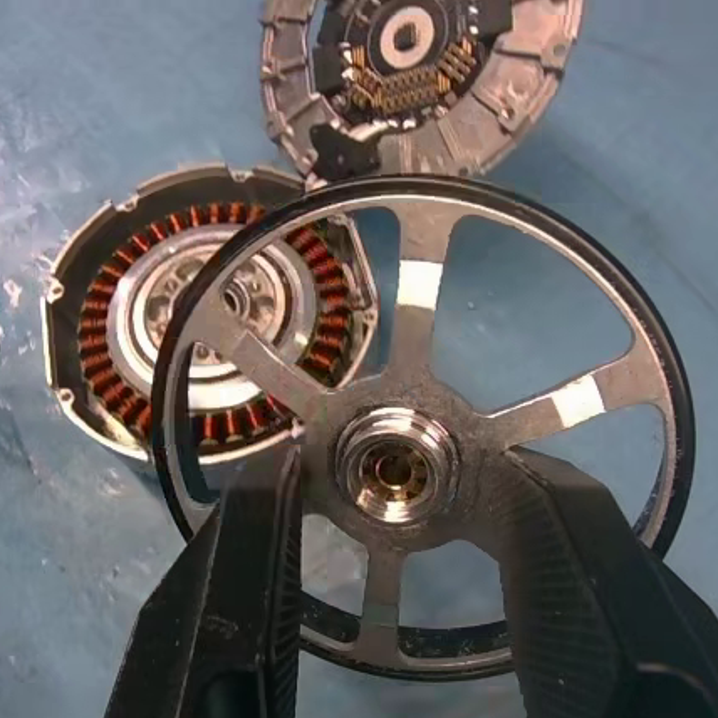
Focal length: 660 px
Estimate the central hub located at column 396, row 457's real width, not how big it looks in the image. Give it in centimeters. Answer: 2
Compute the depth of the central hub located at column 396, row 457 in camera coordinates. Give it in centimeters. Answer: 10
